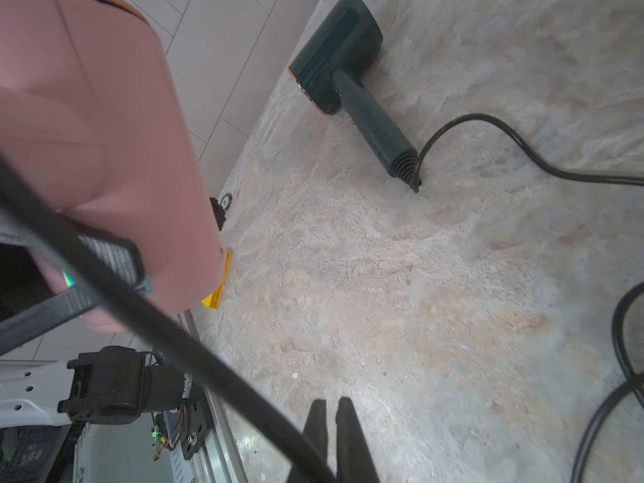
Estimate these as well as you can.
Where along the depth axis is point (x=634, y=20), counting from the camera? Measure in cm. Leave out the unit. 19.9
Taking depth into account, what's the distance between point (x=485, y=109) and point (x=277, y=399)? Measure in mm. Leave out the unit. 365
